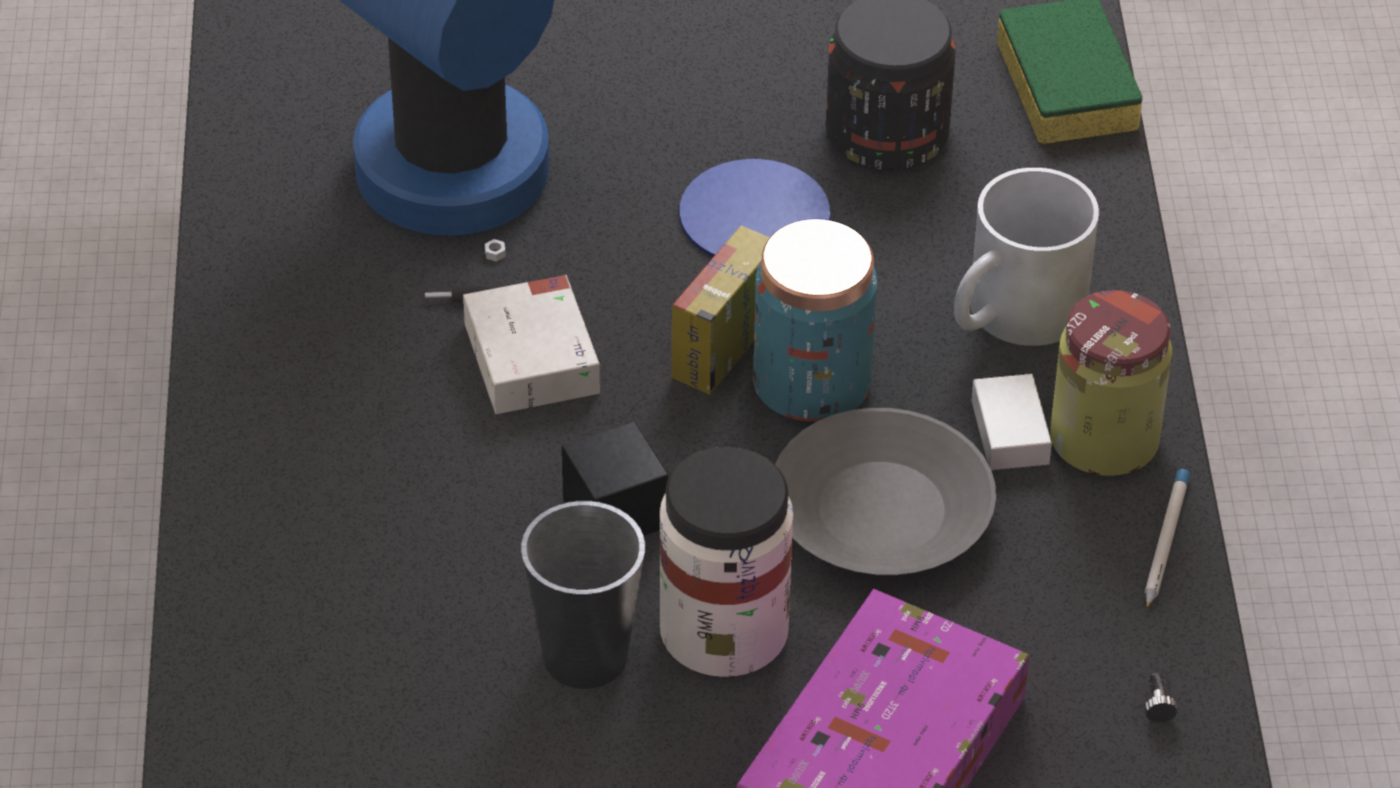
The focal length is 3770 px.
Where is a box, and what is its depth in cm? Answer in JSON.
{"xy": [717, 313], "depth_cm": 239.0}
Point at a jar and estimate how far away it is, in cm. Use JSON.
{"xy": [814, 320], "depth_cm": 234.5}
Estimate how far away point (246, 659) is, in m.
2.278
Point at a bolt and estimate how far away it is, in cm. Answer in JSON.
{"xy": [1159, 702], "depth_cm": 223.7}
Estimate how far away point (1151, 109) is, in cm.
355.4
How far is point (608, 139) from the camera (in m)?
2.602
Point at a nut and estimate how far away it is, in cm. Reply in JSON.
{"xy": [495, 246], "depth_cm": 252.3}
